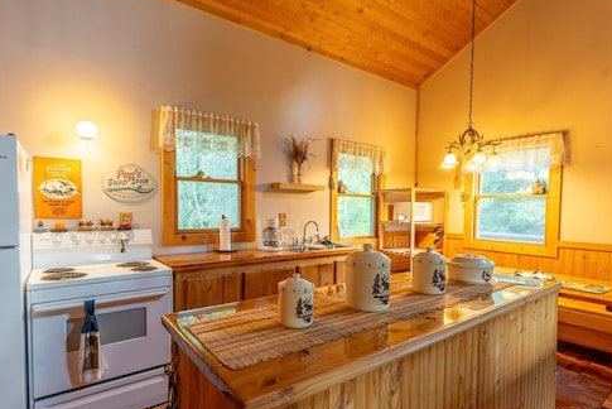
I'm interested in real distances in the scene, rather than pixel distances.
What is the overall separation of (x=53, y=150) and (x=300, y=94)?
7.75 feet

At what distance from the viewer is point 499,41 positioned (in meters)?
4.15

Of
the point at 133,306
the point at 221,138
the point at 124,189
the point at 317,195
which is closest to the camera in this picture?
the point at 133,306

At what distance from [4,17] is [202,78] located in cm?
135

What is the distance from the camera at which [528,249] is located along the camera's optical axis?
12.7 ft

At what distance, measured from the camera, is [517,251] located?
3.94 m

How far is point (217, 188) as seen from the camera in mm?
3145

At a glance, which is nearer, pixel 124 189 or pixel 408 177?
pixel 124 189

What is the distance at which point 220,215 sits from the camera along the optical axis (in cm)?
315

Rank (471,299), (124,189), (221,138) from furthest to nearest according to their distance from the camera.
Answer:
(221,138)
(124,189)
(471,299)

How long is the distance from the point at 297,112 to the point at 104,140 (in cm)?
191

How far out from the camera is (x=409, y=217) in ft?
14.7

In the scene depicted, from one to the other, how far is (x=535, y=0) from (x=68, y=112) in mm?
4734

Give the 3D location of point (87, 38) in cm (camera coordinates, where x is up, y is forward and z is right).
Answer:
(122, 249, -162)

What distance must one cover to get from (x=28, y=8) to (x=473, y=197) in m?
4.68

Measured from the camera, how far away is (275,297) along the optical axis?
1.36 meters

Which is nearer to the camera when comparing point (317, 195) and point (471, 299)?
point (471, 299)

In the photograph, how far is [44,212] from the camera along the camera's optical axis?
2290 mm

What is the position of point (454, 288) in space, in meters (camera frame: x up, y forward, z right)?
(-0.37, 1.50, 0.65)

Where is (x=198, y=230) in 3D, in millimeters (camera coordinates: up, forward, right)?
(-242, 3009, -980)

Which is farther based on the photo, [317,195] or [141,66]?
[317,195]

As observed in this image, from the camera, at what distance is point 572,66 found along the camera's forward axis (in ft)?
11.9

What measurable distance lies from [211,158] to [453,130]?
127 inches
